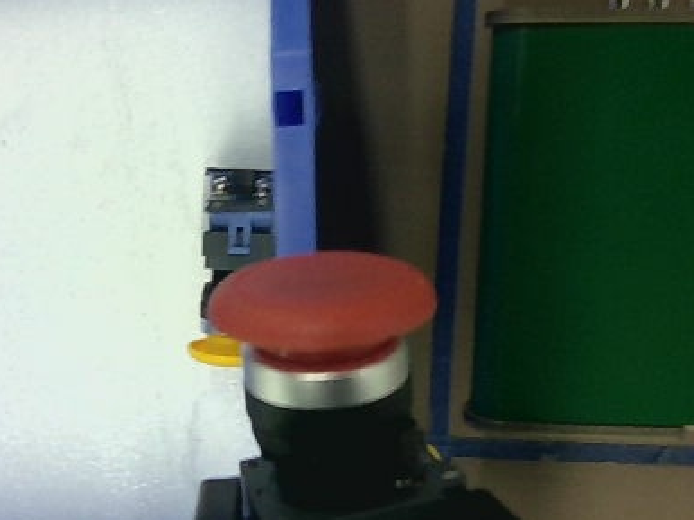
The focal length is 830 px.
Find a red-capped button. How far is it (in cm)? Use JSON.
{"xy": [324, 306], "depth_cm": 14.5}
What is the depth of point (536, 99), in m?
0.300
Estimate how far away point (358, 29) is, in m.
0.363
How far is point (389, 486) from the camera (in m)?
0.149
